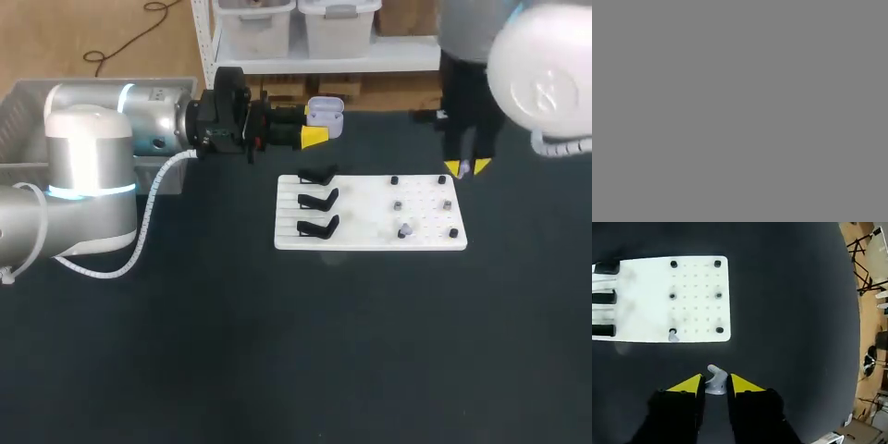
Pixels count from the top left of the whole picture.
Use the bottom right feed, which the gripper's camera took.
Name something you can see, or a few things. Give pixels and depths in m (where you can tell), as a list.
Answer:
- small lavender earbud (715, 379)
- white board (702, 276): 0.274 m

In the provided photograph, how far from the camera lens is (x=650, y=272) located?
0.25 m

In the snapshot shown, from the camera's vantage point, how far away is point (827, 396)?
0.36 metres

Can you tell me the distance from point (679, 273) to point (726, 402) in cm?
25.8

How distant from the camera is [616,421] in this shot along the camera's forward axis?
24.1cm

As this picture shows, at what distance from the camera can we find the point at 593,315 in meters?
0.22

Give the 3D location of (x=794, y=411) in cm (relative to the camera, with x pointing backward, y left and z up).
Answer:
(-33.7, -13.0, -18.3)

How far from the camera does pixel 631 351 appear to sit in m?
0.25

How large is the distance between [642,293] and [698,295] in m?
0.10

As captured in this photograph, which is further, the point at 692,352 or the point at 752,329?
the point at 752,329

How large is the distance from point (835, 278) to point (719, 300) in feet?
1.01

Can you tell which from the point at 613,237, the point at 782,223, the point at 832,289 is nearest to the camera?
the point at 613,237

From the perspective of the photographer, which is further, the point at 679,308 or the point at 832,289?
the point at 832,289

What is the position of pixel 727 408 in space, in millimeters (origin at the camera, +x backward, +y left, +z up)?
(-300, 22, -151)

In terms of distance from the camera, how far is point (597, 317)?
22.4 cm

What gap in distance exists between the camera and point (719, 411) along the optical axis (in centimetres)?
29.6

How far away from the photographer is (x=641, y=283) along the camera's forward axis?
24.6 centimetres

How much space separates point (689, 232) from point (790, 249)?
0.23 metres
